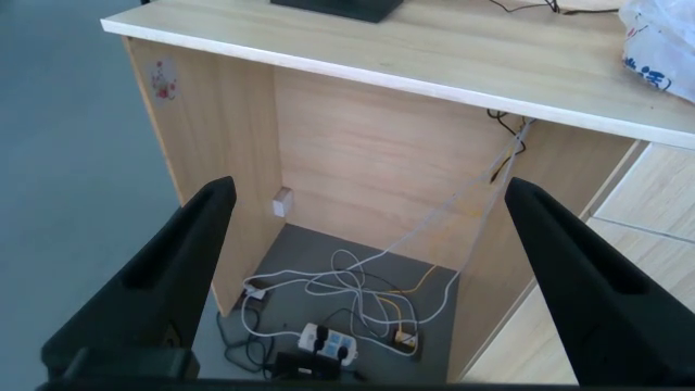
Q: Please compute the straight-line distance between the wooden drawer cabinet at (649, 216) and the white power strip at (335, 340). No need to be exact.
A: About 35 inches
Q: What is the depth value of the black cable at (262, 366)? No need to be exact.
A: About 43 inches
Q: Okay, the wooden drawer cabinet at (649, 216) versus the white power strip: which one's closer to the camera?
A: The wooden drawer cabinet
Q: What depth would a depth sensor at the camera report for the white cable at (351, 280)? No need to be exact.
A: About 51 inches
